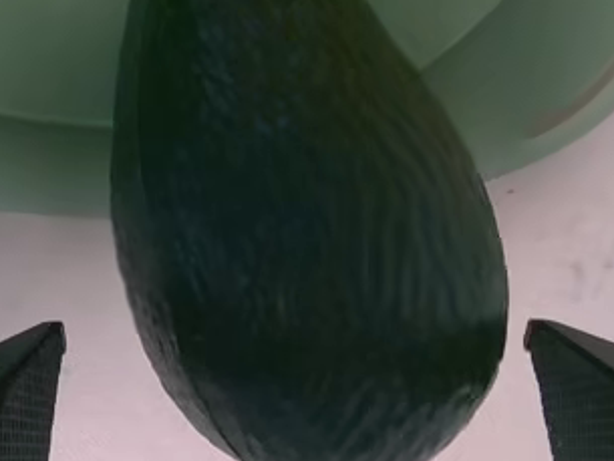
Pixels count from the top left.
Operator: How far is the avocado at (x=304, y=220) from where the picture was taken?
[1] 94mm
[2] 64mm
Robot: 1
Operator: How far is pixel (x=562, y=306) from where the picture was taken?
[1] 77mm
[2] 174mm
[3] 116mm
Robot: 2
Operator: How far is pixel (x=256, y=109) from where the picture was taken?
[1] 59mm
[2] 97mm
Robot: 2
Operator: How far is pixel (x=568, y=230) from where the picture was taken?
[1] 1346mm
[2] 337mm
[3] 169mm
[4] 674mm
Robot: 3
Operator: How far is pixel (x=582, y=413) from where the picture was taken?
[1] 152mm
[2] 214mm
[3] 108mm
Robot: 3
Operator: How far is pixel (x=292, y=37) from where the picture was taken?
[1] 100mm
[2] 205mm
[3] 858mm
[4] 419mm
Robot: 1
